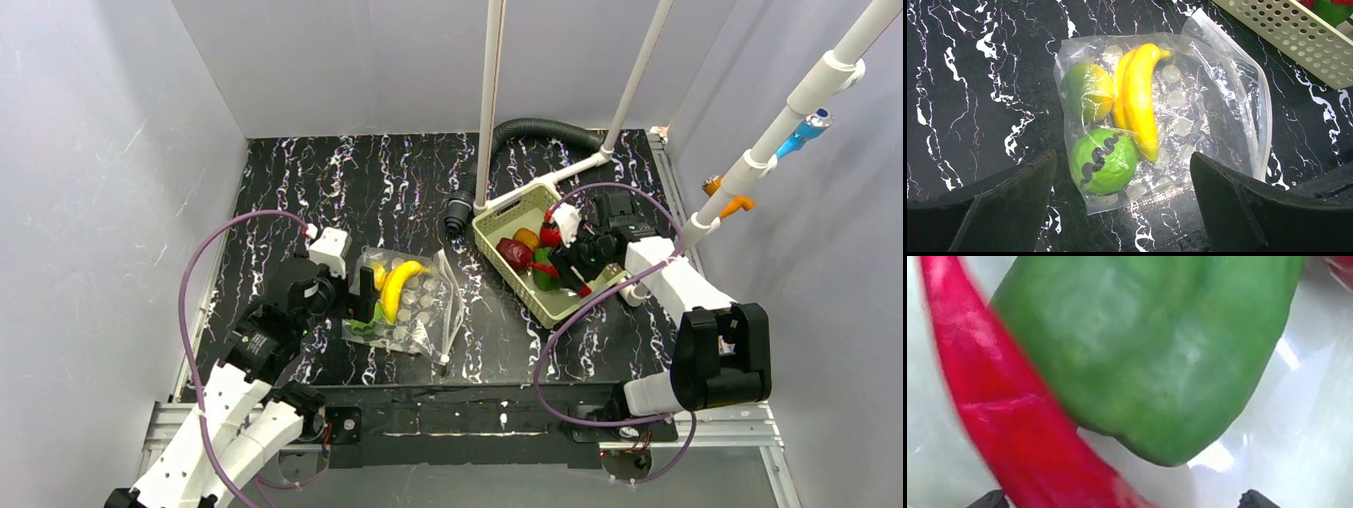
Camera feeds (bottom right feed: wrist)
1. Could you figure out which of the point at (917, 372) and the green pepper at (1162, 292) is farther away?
The point at (917, 372).
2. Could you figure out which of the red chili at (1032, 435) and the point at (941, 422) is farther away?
The point at (941, 422).
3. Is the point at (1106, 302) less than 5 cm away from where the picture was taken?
No.
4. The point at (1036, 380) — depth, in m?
0.129 m.
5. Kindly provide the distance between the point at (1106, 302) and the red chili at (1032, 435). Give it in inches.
1.4 in.
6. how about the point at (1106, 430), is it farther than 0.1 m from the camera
Yes.
